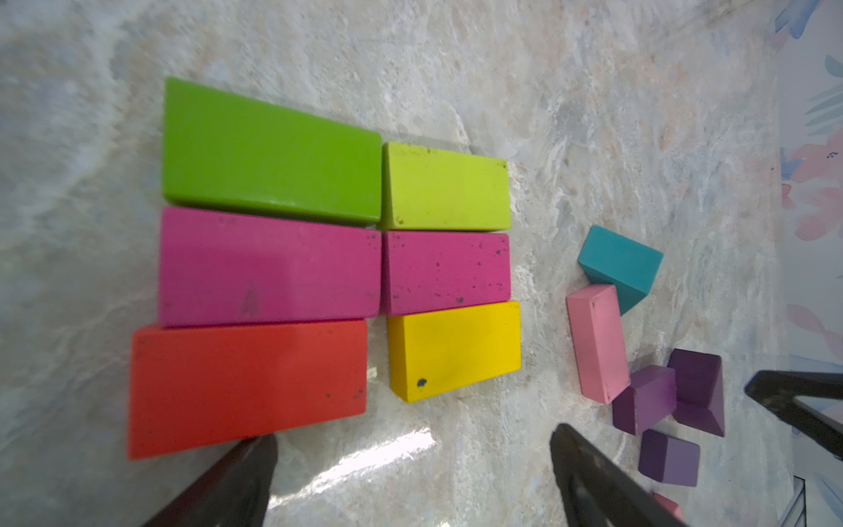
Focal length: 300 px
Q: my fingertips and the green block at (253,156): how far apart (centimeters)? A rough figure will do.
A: 9 cm
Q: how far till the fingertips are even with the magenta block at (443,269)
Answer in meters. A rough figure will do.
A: 0.04 m
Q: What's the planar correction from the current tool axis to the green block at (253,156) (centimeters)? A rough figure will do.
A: Left: 5 cm, then up: 8 cm
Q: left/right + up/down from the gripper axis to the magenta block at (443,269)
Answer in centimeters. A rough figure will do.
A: Right: 1 cm, then up: 4 cm
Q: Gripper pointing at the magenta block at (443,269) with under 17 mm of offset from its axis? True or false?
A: False
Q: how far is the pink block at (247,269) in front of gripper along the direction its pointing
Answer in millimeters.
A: 12 mm
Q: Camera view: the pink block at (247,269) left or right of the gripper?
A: Left
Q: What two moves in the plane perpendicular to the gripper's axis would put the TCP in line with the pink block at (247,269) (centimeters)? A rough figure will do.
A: Left: 5 cm, then up: 5 cm
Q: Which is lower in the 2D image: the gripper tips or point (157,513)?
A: Point (157,513)
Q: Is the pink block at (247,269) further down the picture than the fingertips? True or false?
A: False
